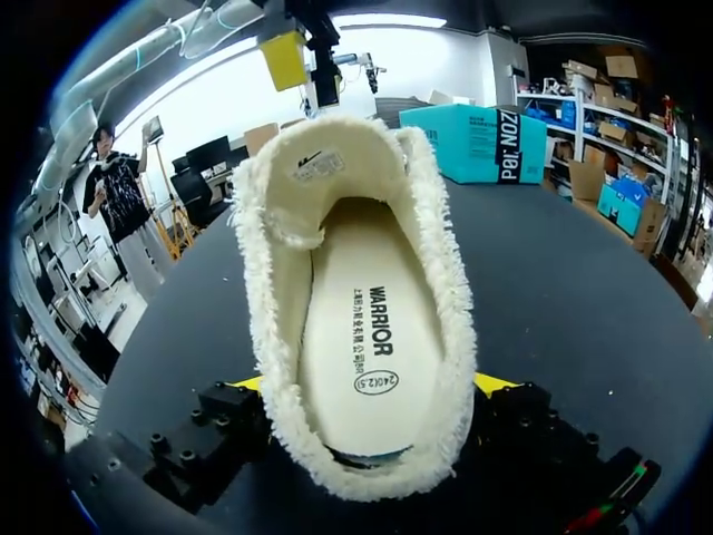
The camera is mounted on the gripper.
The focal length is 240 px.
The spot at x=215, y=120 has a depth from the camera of 203 centimeters.
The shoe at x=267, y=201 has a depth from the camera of 9 centimeters.
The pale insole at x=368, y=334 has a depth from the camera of 11 centimeters.
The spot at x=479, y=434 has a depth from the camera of 7 centimeters.
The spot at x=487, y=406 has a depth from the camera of 7 centimeters.
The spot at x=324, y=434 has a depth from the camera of 7 centimeters.
